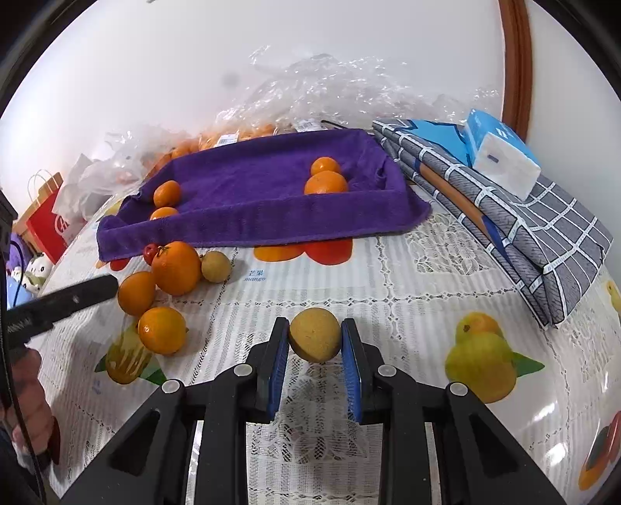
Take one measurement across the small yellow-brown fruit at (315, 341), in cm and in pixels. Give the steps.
Actual size ≈ 2.7 cm
Endpoints: (315, 307), (315, 363)
Size in pixels = 363 - 307 = 56 px
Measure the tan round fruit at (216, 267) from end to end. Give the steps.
Actual size ≈ 2.5 cm
Endpoints: (216, 250), (216, 283)
Size in pixels = 283 - 250 = 33 px
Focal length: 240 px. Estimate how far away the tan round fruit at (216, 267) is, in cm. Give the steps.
Distance = focal length × actual size / size in pixels = 240 × 2.5 / 33 = 18.2 cm
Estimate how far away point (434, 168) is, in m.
0.21
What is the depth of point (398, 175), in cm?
20.1
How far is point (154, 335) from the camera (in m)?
0.12
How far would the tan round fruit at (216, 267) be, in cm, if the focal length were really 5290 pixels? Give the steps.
Distance = focal length × actual size / size in pixels = 5290 × 2.5 / 33 = 400.8 cm
